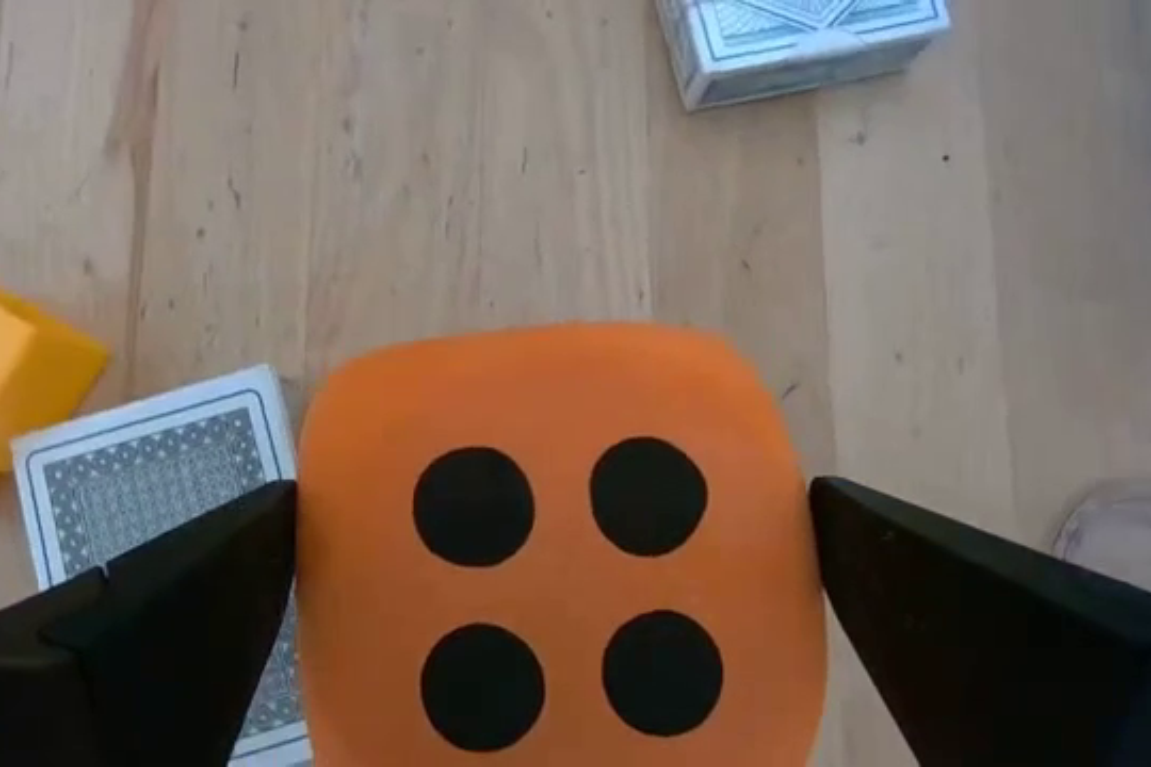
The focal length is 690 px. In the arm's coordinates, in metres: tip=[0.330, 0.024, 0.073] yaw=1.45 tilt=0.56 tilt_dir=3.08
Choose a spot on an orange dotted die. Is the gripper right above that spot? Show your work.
Orange dotted die: at (559, 593)
Going straight down, the gripper lands at: (551, 503)
Error right in the image ≈ 0.001 m
Error up in the image ≈ -0.013 m
Image right, in the arm's axes = (cos(yaw), sin(yaw)) = (cos(1.45), sin(1.45)) = (0.121, 0.993)
Image up, in the arm's axes = (-sin(yaw), cos(yaw)) = (-0.993, 0.121)
Move = error right · image right + error up · image up = 0.001 · (0.121, 0.993) + (-0.013) · (-0.993, 0.121) = (0.013, -0.001) m
New position = tip + move = (0.330, 0.024) + (0.013, -0.001) = (0.343, 0.023) m
Distance to move = √(0.013² + (-0.001)²) = 0.013 m
Lined up (within 0.02 m)? 0.013 < 0.02, so yes
